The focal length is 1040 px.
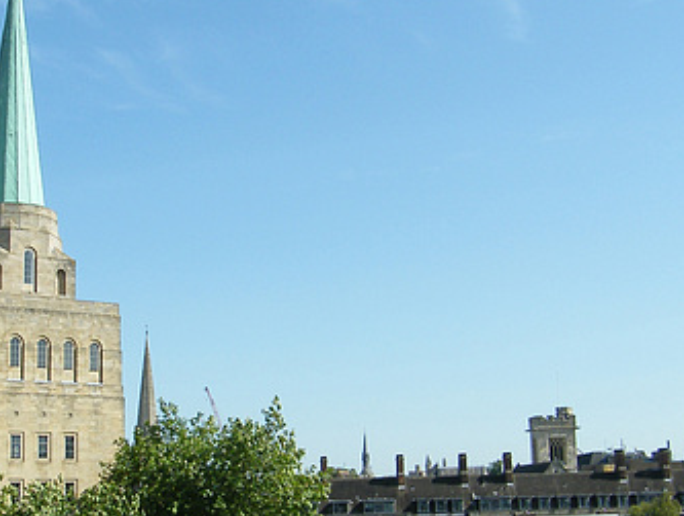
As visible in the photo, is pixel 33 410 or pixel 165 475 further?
pixel 33 410

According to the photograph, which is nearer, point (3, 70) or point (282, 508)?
point (282, 508)

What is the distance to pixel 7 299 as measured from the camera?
46.9 m

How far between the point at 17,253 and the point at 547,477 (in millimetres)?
45682

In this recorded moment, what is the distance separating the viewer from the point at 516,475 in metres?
78.8

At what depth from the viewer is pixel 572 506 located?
253 feet

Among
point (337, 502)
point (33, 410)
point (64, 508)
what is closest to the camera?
point (64, 508)

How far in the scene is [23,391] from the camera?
1822 inches

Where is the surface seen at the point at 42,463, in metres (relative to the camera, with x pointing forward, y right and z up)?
(46.05, -13.72, -9.41)

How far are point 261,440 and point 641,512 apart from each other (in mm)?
33347

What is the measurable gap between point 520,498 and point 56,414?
130 feet

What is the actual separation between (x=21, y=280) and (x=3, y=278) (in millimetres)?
938

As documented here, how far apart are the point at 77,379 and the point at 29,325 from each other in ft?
11.1

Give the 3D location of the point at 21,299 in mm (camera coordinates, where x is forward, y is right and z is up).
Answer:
(47354, -14989, -1903)

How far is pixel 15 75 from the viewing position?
5211 centimetres

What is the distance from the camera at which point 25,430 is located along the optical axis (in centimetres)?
4593

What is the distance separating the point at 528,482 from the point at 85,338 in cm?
4043

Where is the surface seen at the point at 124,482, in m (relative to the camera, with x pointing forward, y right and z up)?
(23.45, -5.04, -5.19)

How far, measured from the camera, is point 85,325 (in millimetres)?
49212

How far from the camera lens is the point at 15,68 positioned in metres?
52.2

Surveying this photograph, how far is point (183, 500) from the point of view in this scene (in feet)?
74.2

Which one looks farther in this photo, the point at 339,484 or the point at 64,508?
the point at 339,484

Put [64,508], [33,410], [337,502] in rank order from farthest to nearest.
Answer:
[337,502]
[33,410]
[64,508]
